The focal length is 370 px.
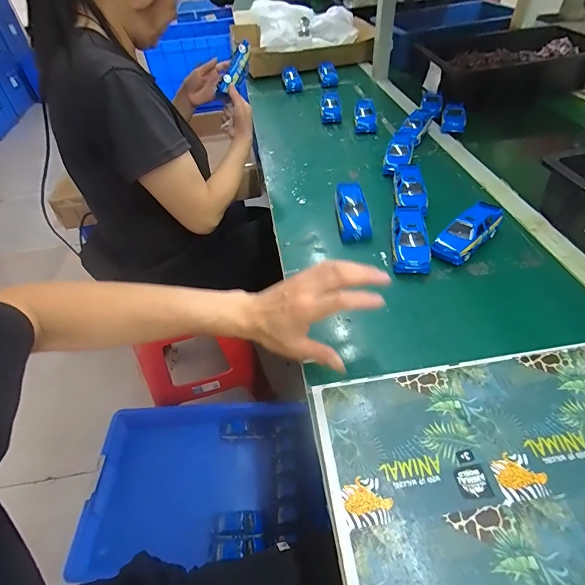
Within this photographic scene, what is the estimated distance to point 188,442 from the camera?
0.98 meters

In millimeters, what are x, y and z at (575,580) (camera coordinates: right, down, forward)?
(225, 229, 291)

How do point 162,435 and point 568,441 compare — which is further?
point 162,435

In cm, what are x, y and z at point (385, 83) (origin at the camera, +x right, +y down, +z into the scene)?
(29.4, -66.4, 116.2)

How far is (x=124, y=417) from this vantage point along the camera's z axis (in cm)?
98.4

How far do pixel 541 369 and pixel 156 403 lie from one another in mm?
911

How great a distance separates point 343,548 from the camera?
32.0 cm

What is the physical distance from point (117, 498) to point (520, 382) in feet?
2.98

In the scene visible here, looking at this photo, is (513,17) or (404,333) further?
(513,17)

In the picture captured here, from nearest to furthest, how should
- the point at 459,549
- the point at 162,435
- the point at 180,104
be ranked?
the point at 459,549, the point at 180,104, the point at 162,435

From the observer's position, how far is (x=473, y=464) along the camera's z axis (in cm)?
35.7

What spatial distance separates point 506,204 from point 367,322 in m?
0.37

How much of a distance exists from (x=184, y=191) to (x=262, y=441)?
0.68 m

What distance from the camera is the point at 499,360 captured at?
0.43 meters

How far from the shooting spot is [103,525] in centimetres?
83.7

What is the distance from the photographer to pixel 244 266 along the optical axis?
40.13 inches

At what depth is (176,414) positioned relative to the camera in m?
1.02

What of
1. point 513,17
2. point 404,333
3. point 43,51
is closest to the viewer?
point 404,333

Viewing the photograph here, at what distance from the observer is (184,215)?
69.3 centimetres

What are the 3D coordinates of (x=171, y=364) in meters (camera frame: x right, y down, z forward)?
(-0.463, 0.275, 1.401)

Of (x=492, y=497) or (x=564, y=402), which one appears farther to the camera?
(x=564, y=402)

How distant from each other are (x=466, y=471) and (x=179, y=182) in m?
0.59

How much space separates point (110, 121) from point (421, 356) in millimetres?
572
